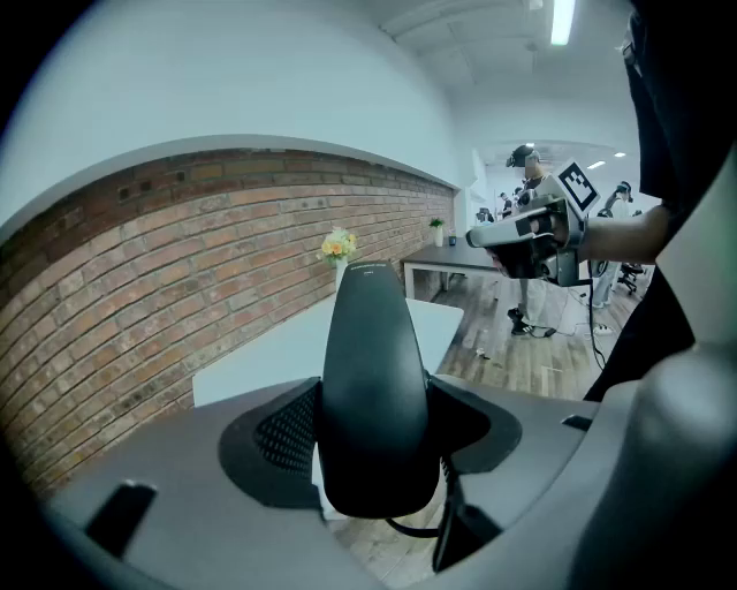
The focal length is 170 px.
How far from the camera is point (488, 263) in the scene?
3.294ft

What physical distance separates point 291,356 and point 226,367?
0.25 metres

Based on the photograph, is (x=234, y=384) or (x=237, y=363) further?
(x=237, y=363)

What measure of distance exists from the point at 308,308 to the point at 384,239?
2.251 ft

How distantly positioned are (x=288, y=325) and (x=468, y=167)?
121.93 inches

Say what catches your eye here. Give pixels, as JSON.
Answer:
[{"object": "cord", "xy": [409, 530]}]

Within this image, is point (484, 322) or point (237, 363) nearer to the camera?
point (237, 363)

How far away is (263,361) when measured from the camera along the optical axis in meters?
0.49

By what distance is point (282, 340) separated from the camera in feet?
1.90

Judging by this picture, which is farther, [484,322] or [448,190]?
[448,190]

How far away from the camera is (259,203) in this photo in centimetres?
53.4

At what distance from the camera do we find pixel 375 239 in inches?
42.12

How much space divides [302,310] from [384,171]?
3.385 feet

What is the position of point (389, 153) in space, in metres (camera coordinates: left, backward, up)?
(-0.115, -0.828, 0.801)

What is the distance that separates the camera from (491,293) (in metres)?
2.07

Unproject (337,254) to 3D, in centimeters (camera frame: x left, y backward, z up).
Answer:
(12.1, -65.3, 15.5)

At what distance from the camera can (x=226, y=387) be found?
38.5 cm

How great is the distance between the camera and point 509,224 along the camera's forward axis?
0.16 m
